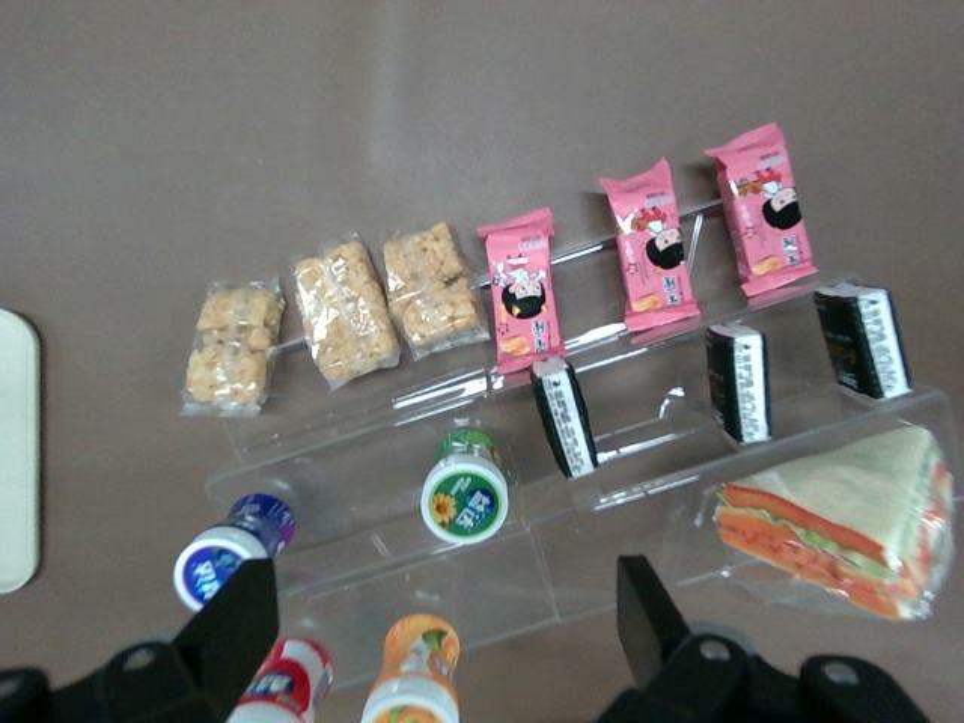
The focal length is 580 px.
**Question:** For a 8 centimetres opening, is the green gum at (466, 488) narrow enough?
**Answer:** yes

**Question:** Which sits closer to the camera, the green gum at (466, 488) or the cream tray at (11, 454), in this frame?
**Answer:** the green gum

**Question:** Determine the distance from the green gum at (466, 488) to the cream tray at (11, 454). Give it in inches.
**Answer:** about 17.9 inches

